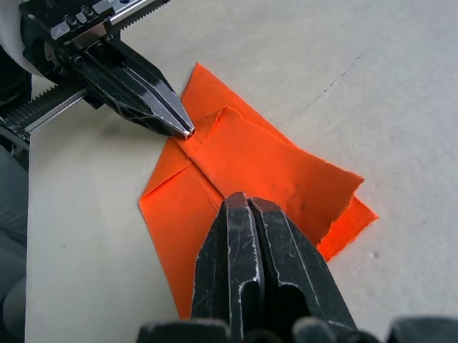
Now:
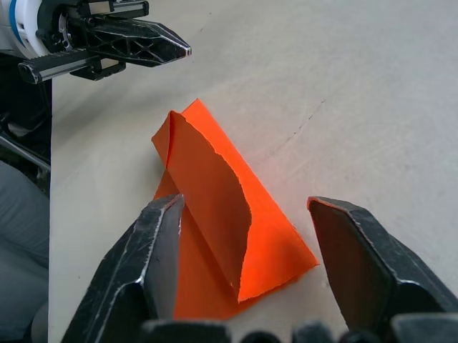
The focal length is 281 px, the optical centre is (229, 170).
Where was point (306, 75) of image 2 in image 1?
[336, 31]
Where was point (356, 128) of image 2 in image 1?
[400, 85]
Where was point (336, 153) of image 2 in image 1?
[378, 112]
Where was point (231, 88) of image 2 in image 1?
[246, 46]
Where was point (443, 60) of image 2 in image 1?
out of view
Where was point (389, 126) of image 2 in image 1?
[442, 82]
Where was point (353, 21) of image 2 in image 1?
out of view
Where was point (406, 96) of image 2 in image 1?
out of view
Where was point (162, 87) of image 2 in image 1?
[164, 45]
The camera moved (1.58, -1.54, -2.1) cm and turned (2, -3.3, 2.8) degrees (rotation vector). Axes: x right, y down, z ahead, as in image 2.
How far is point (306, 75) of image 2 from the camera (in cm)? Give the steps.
Same point in image 1: (336, 31)
Lens distortion: small
Without the rotation = (336, 31) rotated by (-2, 3.3, -2.8) degrees = (346, 35)
Parallax in x = 346 - 306 = 40 px
Pixels from centre = 346 - 229 = 117 px
Depth = (focal length * move right - pixels from centre * move ahead) / parallax = (281 * 1.58 - 117 * (-2.1)) / 40 = (443.98 - (-245.7)) / 40 = 689.68 / 40 = 17.2 cm
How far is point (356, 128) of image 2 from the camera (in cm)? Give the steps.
Same point in image 1: (400, 85)
Lens distortion: small
Without the rotation = (400, 85) rotated by (-2, 3.3, -2.8) degrees = (417, 84)
Parallax in x = 417 - 356 = 61 px
Pixels from centre = 417 - 229 = 188 px
Depth = (focal length * move right - pixels from centre * move ahead) / parallax = (281 * 1.58 - 188 * (-2.1)) / 61 = (443.98 - (-394.8)) / 61 = 838.78 / 61 = 13.8 cm
